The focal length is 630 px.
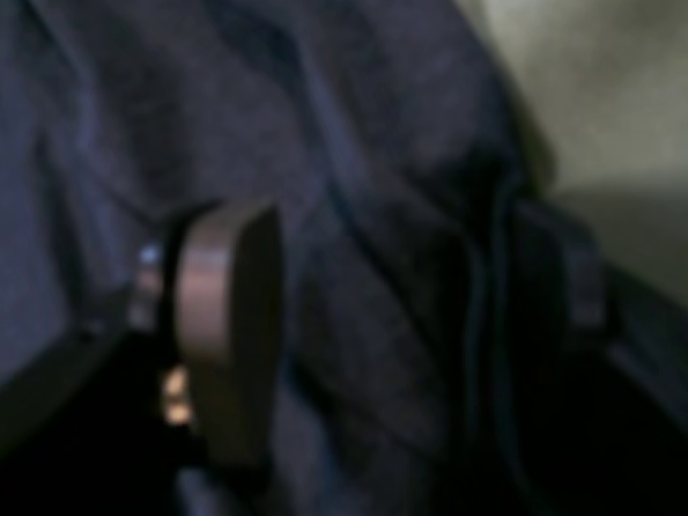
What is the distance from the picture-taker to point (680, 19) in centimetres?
10.5

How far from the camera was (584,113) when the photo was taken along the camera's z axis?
0.111 metres

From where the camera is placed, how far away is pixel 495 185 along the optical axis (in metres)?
0.108

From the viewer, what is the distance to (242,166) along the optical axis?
0.127m

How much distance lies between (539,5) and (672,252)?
5.1 centimetres

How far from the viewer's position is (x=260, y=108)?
12.8 cm

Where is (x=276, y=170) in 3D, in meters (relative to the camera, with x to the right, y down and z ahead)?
(-0.013, -0.017, 0.124)

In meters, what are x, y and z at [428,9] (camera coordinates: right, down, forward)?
(0.016, -0.045, 0.117)

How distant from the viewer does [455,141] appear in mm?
110

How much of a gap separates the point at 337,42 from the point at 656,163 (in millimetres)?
61

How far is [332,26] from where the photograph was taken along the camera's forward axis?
12.2 cm

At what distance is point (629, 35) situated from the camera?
10.8 centimetres

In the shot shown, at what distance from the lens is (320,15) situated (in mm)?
123

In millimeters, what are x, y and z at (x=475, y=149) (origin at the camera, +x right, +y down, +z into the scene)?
(23, -18, 109)
